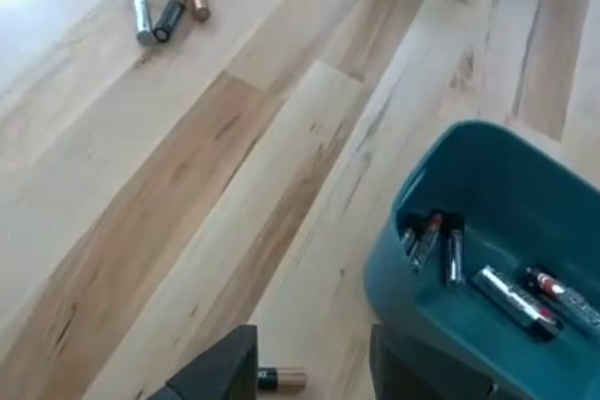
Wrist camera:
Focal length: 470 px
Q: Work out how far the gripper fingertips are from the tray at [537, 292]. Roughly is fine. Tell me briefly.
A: approx 199 millimeters
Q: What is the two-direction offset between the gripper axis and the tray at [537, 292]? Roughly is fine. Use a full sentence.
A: It's 132 millimeters right and 47 millimeters down in the gripper's frame.
